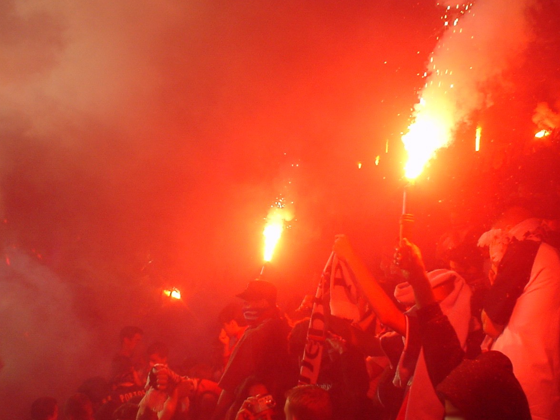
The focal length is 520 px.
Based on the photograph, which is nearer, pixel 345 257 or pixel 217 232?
pixel 345 257

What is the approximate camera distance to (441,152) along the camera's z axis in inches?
262

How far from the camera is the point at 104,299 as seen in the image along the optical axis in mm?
9576

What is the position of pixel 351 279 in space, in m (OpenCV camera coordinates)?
(0.45, 0.44, 3.31)

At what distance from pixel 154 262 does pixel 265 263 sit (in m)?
5.68

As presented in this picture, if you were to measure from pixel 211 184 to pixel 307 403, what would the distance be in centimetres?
753

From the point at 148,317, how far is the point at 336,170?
454 centimetres

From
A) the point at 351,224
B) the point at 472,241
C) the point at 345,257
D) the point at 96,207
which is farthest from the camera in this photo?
the point at 96,207

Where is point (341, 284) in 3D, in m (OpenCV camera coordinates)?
(0.38, 0.47, 3.31)

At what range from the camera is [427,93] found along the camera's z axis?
20.1 ft

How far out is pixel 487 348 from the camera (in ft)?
9.32

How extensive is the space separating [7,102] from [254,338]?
6.97 m

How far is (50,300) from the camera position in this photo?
8873mm

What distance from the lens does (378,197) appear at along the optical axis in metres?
7.85

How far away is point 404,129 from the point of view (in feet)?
24.6

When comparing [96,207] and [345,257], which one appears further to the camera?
[96,207]

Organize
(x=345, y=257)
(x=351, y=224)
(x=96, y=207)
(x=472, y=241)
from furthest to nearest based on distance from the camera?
(x=96, y=207), (x=351, y=224), (x=472, y=241), (x=345, y=257)

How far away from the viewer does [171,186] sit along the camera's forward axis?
9.88 metres

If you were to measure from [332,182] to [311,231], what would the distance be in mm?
970

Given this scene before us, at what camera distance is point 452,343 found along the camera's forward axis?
8.08ft

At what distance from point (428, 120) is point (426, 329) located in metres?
2.18

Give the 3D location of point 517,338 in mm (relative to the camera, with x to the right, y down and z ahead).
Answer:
(1096, 595, 2487)

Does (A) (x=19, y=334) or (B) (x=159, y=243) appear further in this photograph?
(B) (x=159, y=243)
